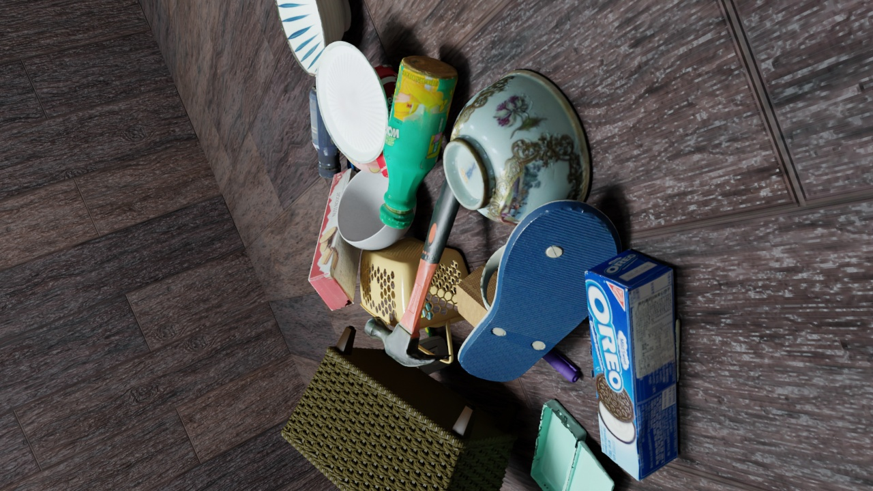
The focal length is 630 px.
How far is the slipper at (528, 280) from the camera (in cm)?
67.1
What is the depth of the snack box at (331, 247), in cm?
101.5
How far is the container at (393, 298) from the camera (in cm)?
95.1
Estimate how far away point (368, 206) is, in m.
0.918
